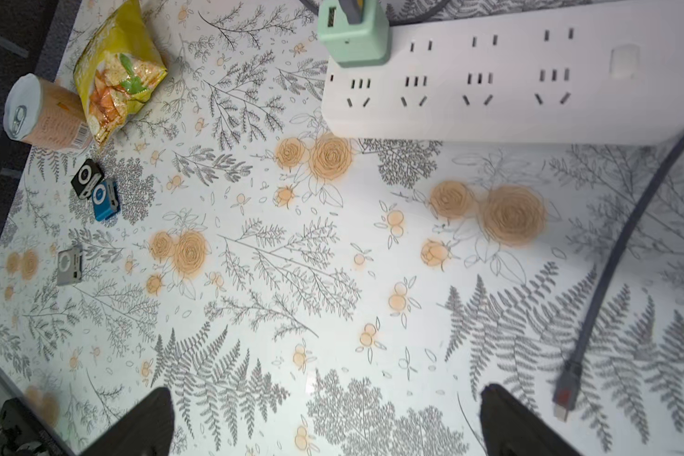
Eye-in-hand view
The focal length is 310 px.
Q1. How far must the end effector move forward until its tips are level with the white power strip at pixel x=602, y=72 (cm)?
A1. 14.4 cm.

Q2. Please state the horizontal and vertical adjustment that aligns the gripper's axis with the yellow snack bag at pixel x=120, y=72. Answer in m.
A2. Left 0.226 m and up 0.077 m.

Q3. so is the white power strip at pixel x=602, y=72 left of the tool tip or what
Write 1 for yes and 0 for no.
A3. 0

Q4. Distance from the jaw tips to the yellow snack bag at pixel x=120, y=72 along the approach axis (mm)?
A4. 310 mm.

